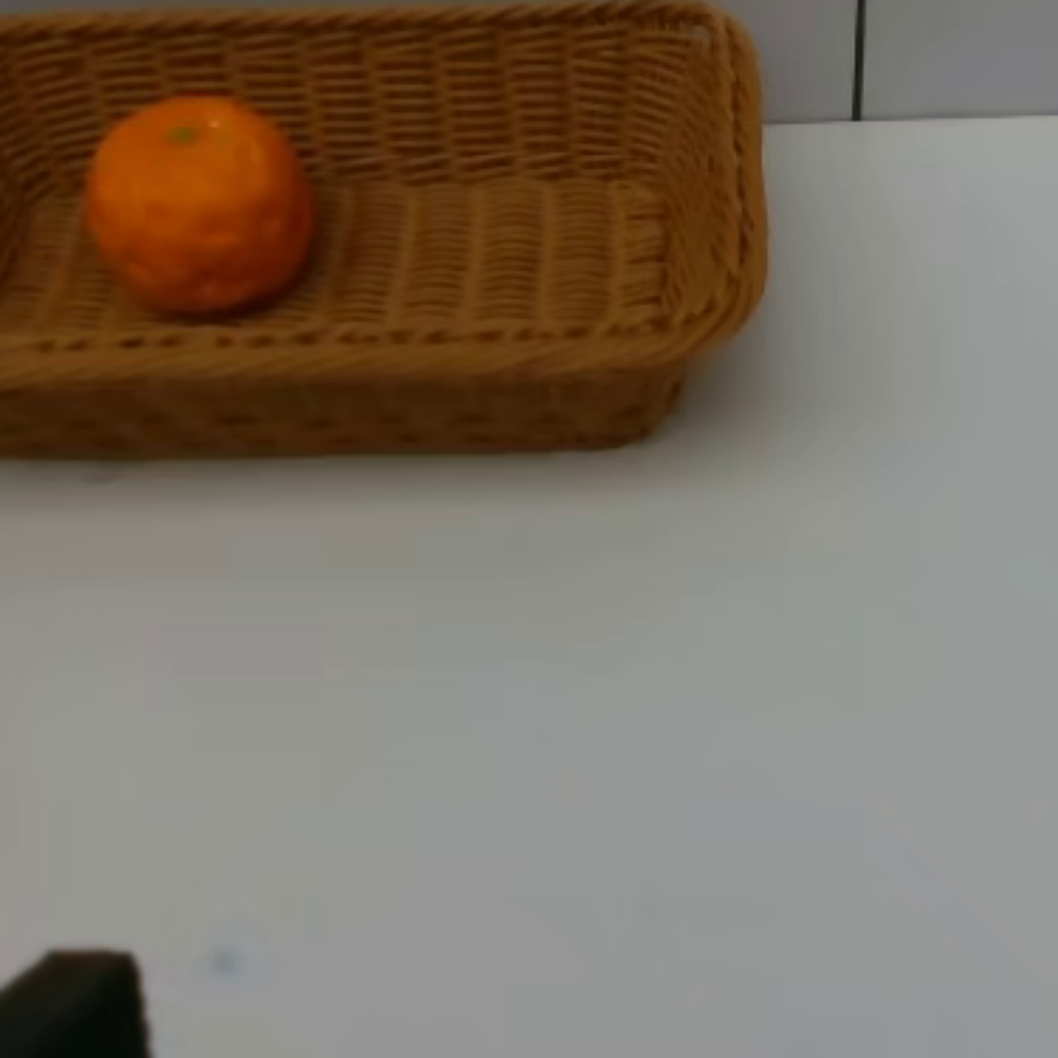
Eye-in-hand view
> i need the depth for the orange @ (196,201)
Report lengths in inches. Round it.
22 inches
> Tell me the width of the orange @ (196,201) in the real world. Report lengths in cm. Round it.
7 centimetres
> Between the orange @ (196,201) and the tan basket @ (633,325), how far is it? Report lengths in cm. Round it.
17 centimetres
